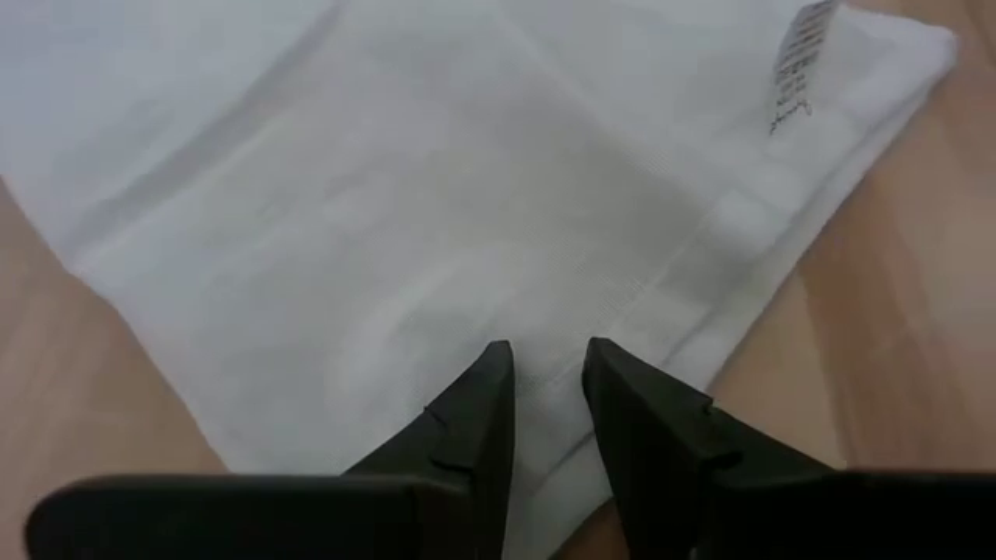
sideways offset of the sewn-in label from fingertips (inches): right by 2.7
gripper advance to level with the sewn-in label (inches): 1.9
